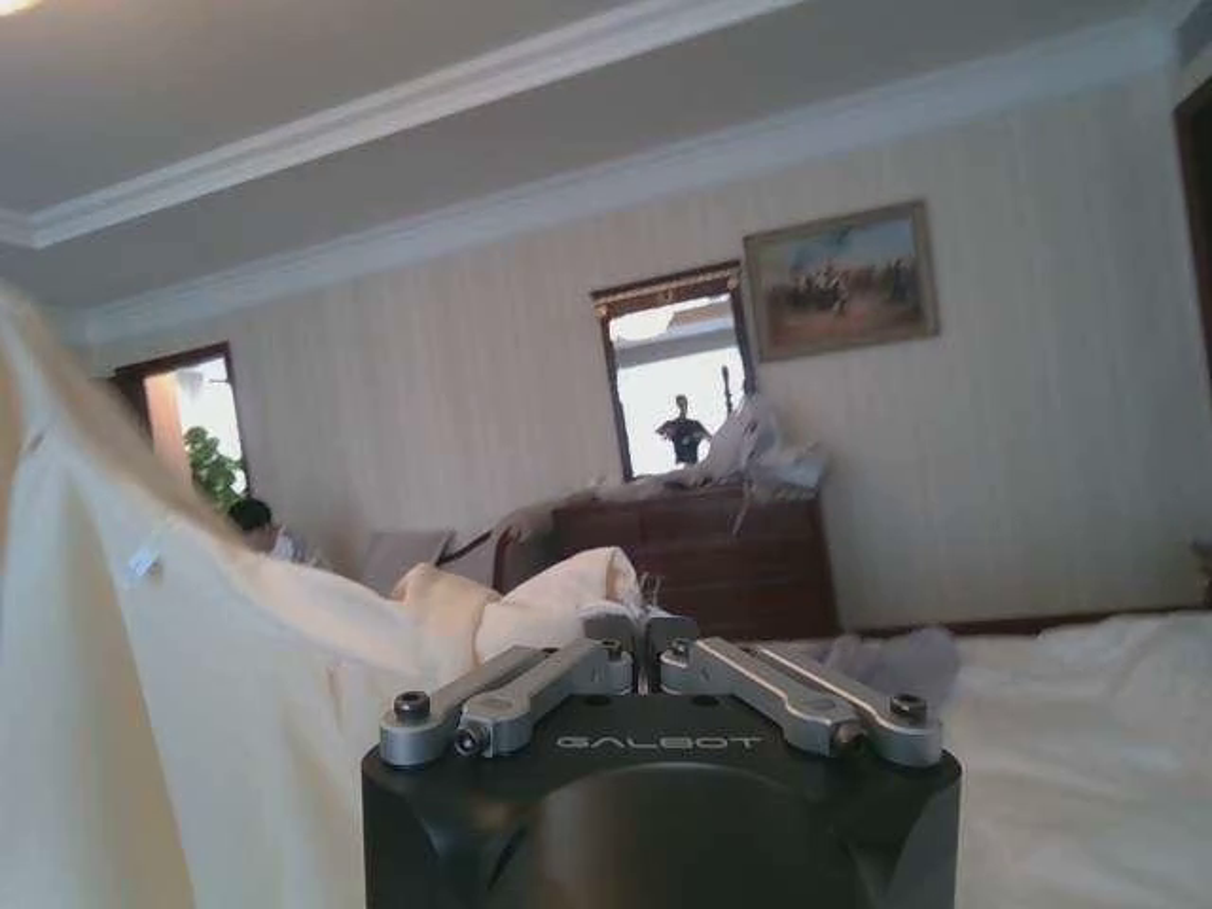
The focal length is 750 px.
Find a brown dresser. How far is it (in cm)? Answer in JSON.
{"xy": [701, 557], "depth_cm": 319.3}
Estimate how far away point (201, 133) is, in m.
2.962
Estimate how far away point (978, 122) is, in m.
3.187
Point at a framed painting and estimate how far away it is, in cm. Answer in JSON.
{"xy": [837, 283], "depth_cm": 339.9}
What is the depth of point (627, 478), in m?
3.718
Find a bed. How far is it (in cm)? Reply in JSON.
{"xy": [1080, 760], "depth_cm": 98.2}
